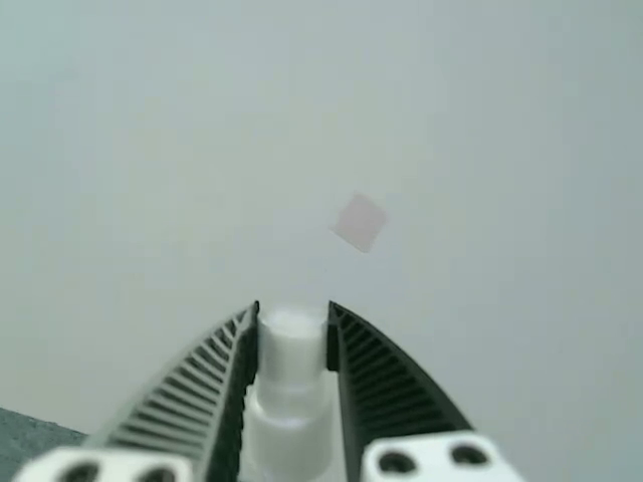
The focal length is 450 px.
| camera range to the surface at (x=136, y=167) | 47 cm |
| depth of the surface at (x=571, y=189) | 48 cm |
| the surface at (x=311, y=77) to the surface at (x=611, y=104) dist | 30 cm |
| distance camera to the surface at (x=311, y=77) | 44 cm |
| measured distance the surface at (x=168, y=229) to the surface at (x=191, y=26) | 20 cm |
